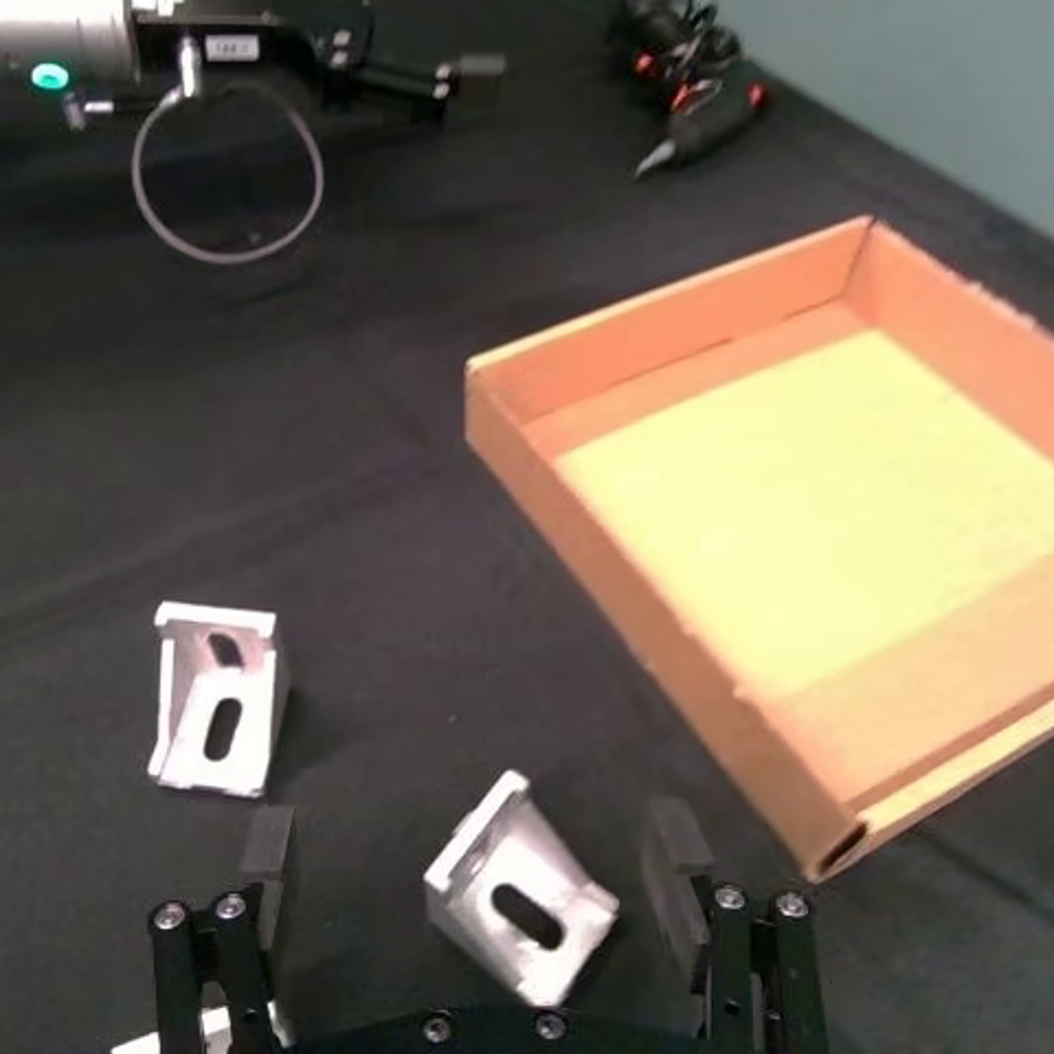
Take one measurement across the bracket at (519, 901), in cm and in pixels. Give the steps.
Real span ≈ 3.7 cm
Edge pixels: (474, 955), (565, 849)
Span in the image = √((565 - 474)² + (955 - 849)²) = 140 px
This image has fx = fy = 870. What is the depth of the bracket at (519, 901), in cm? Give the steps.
Distance = focal length · real span / span in the image = 870 · 3.7 / 140 = 23.0 cm
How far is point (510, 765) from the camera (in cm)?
26.5
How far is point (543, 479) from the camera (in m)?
0.300
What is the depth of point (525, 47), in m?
0.576
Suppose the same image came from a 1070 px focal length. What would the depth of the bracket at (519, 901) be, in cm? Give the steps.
Distance = focal length · real span / span in the image = 1070 · 3.7 / 140 = 28.3 cm
